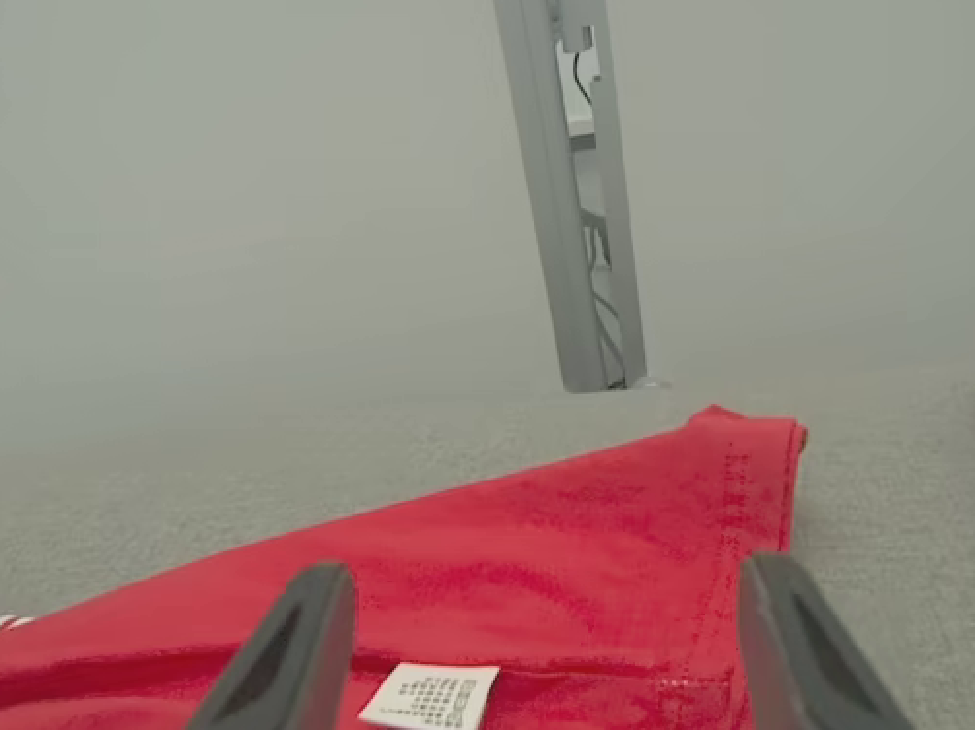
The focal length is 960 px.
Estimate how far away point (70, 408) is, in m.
0.850
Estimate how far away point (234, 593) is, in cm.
27.7
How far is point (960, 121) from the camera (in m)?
0.646
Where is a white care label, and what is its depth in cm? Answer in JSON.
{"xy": [434, 697], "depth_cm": 21.5}
